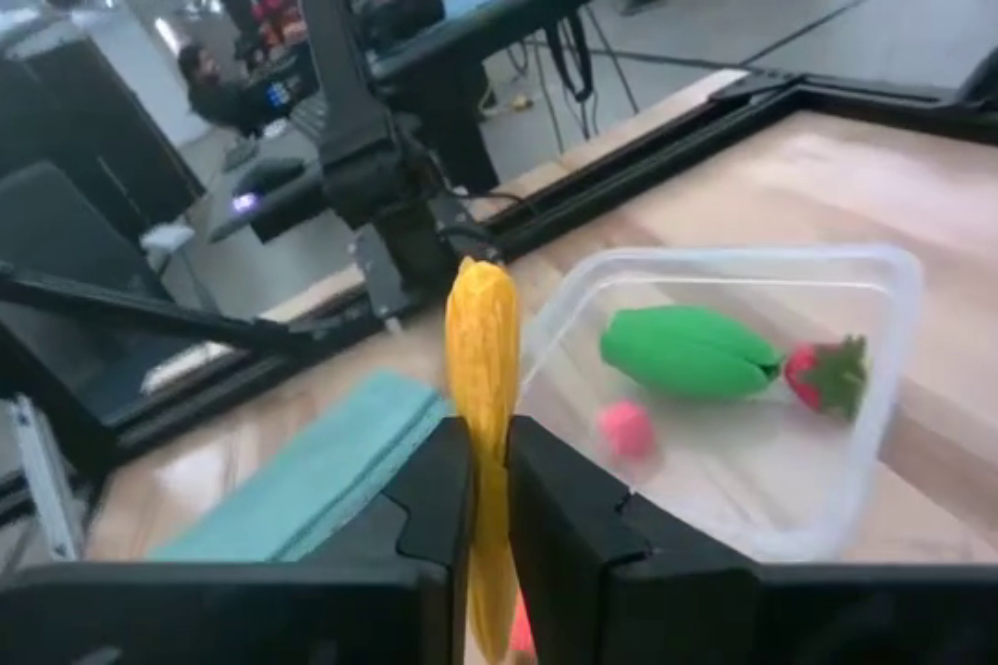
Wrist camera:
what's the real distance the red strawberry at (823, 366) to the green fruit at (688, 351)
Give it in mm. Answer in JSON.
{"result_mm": 60}
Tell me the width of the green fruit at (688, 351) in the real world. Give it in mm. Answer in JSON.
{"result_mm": 50}
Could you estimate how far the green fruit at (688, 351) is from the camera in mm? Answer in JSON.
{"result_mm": 310}
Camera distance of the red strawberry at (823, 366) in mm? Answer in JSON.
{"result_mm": 279}
